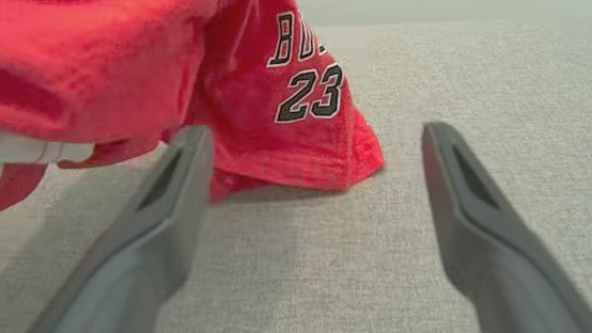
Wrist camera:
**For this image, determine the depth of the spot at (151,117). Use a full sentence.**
The picture puts the spot at (151,117) at a depth of 169 mm.

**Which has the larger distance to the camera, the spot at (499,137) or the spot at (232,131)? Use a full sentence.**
Of the pair the spot at (499,137) and the spot at (232,131), the one farther out is the spot at (499,137).

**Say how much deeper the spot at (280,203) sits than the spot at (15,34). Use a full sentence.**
Relative to the spot at (15,34), the spot at (280,203) is further back by 153 mm.

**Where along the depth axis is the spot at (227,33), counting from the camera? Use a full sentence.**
From the viewpoint of this photo, the spot at (227,33) is 200 mm away.

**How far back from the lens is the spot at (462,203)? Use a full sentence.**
Seen from the camera, the spot at (462,203) lies at a depth of 87 mm.

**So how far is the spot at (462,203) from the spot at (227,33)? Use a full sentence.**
The spot at (462,203) and the spot at (227,33) are 137 mm apart.

